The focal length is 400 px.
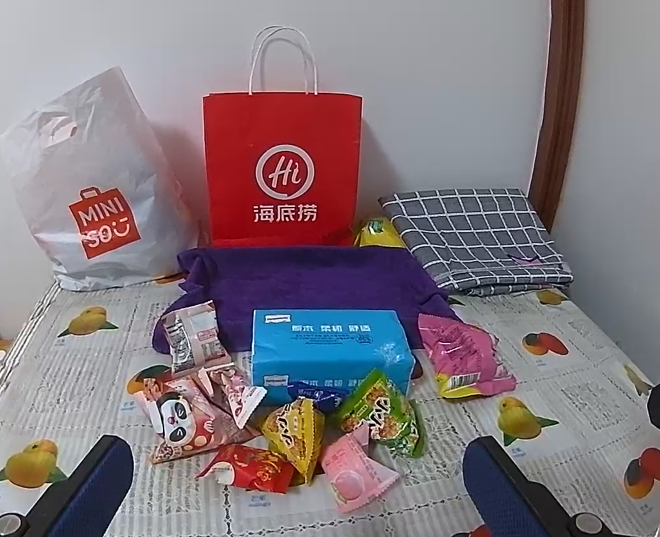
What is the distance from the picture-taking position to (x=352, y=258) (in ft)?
2.070

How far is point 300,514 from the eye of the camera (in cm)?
26.2

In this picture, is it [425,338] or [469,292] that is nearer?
[425,338]

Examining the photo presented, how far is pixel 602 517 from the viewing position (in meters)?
0.251

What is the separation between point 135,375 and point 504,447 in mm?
393

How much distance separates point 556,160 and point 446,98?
295 millimetres

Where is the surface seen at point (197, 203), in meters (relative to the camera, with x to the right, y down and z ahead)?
(-0.232, -0.120, 0.670)

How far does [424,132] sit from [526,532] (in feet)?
2.409

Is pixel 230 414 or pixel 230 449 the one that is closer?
pixel 230 449

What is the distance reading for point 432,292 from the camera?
53.0 centimetres

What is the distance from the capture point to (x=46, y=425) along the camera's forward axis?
302 millimetres

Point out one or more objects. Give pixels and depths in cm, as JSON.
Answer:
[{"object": "blue tissue pack", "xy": [330, 349], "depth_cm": 36.3}]

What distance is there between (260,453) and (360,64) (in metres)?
0.619

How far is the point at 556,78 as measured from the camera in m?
0.681

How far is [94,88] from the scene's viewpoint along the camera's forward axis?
1.275 feet

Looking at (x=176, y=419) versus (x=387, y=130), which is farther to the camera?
(x=387, y=130)

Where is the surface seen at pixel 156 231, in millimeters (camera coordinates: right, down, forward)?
(-246, -58, 530)

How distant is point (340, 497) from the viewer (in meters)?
0.270
